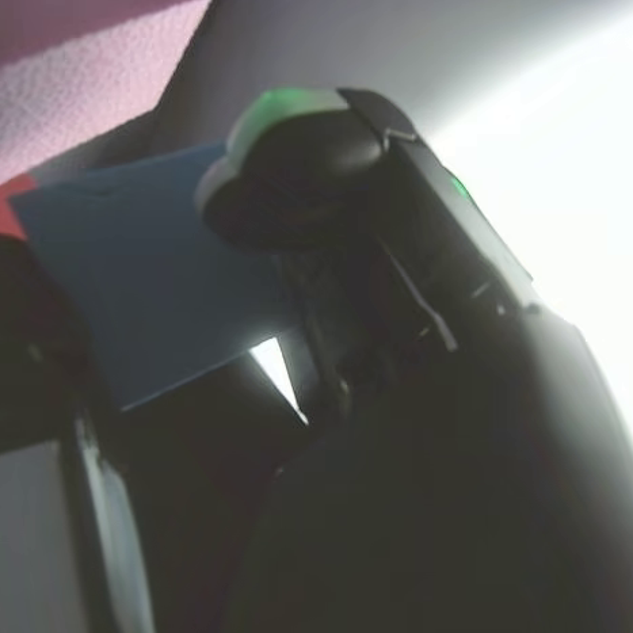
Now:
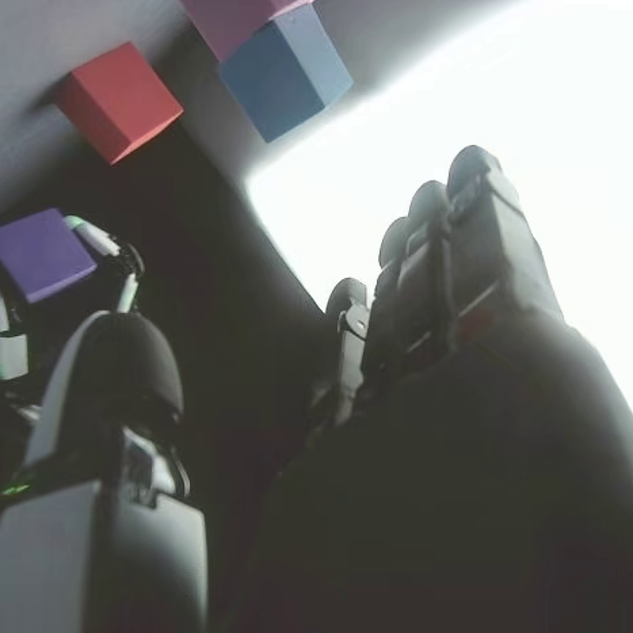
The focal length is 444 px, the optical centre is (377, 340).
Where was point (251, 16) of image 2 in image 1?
out of view
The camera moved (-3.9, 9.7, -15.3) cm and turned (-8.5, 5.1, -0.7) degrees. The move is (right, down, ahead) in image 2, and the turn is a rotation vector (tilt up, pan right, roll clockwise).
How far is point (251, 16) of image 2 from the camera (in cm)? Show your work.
Match in image 1: out of view, so can't triangulate
Depth by eye: about 24.1 cm
